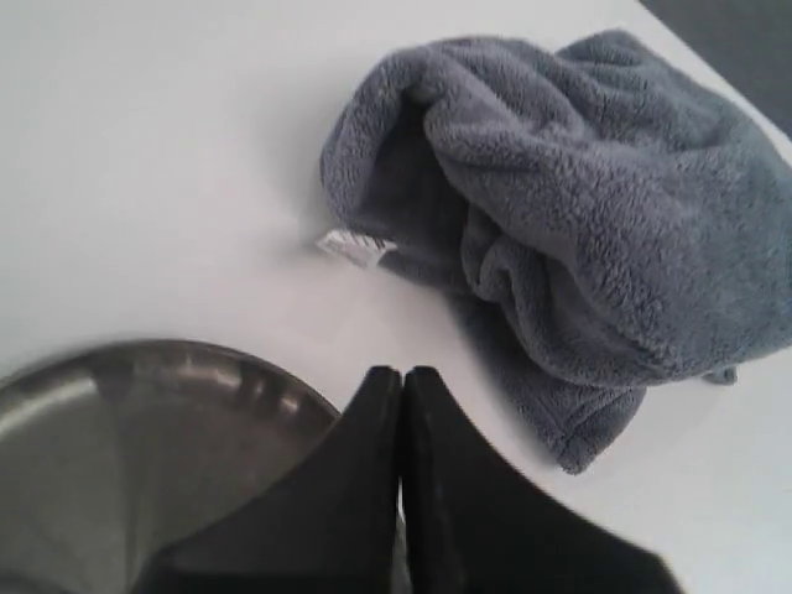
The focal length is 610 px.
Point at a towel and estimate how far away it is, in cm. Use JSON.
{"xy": [595, 212], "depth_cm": 24.1}
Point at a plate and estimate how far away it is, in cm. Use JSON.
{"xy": [111, 434], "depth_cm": 30.9}
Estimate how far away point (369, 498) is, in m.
0.070
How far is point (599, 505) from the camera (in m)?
0.311
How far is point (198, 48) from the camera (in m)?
0.419
